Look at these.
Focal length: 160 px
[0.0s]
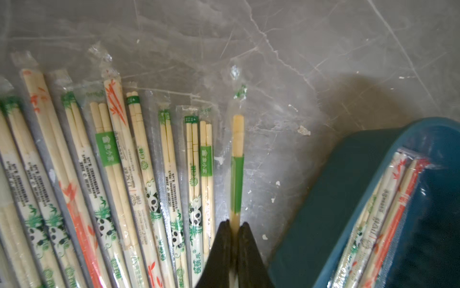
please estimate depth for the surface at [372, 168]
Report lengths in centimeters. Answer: Looking through the camera, the surface at [372, 168] is about 11.3 cm away.
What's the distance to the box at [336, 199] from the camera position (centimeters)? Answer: The camera sees the box at [336, 199] at a depth of 13.0 cm.
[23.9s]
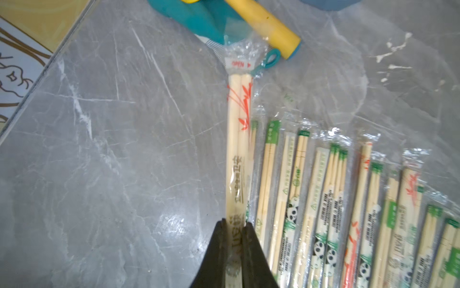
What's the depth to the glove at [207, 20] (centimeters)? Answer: From where the picture was taken, the glove at [207, 20] is about 18.3 cm away.
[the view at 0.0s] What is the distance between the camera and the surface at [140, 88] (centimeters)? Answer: From where the picture was taken, the surface at [140, 88] is about 14.3 cm away.
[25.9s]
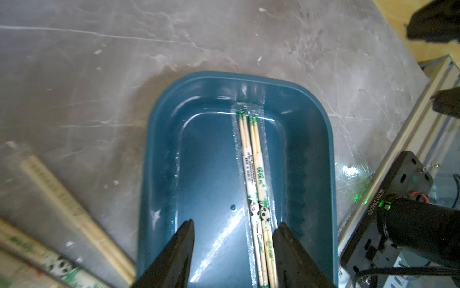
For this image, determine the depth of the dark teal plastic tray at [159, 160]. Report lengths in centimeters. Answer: The distance between the camera and the dark teal plastic tray at [159, 160] comes out to 14.0 cm.
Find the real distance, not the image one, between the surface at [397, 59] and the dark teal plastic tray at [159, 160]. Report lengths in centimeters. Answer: Taking depth into account, the surface at [397, 59] and the dark teal plastic tray at [159, 160] are 39.3 cm apart.
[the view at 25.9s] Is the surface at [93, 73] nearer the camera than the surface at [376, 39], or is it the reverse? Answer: Of the surface at [376, 39] and the surface at [93, 73], the one nearer the lens is the surface at [93, 73].
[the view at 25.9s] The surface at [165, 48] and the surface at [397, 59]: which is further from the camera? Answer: Ranking the surface at [165, 48] and the surface at [397, 59] by depth, the farther comes out as the surface at [397, 59].
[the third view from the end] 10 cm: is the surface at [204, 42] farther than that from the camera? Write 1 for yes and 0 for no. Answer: 1
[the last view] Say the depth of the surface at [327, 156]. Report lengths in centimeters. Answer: Relative to the camera, the surface at [327, 156] sits at a depth of 14.6 cm.
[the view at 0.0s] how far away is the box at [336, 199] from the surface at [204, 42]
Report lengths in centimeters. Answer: The distance separating the surface at [204, 42] and the box at [336, 199] is roughly 17.0 cm.
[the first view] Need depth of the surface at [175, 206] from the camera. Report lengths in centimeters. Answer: Seen from the camera, the surface at [175, 206] lies at a depth of 14.8 cm.
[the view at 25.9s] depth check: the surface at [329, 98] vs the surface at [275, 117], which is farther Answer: Seen from the camera, of the surface at [329, 98] and the surface at [275, 117] the further one is the surface at [329, 98].
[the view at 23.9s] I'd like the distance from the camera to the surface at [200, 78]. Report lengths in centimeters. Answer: The distance from the camera to the surface at [200, 78] is 19.4 cm.
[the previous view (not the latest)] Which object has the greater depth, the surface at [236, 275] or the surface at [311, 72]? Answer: Of the surface at [236, 275] and the surface at [311, 72], the camera is farther from the surface at [311, 72].
